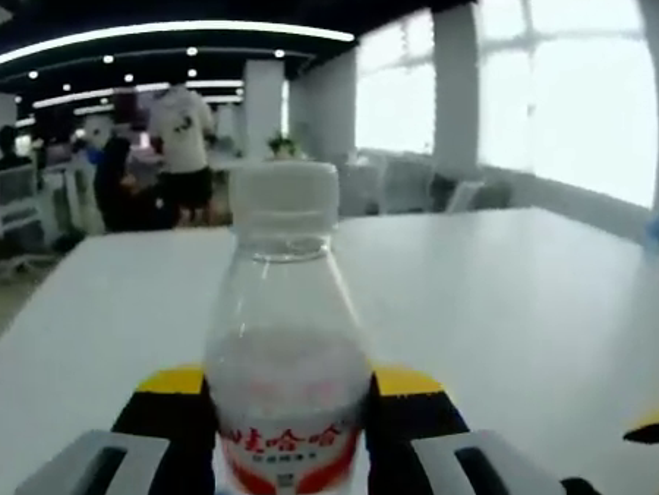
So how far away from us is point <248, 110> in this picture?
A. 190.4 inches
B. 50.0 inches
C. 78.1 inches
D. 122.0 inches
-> A. 190.4 inches
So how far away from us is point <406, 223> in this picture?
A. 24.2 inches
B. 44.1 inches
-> B. 44.1 inches
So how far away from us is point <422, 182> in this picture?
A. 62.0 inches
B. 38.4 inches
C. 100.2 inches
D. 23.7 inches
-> C. 100.2 inches
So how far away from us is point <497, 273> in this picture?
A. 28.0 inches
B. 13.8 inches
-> A. 28.0 inches
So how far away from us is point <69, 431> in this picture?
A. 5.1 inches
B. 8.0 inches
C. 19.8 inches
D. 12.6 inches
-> B. 8.0 inches
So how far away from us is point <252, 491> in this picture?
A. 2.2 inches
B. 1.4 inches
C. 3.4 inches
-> C. 3.4 inches
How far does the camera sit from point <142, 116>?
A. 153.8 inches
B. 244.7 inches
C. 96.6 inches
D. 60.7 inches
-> C. 96.6 inches
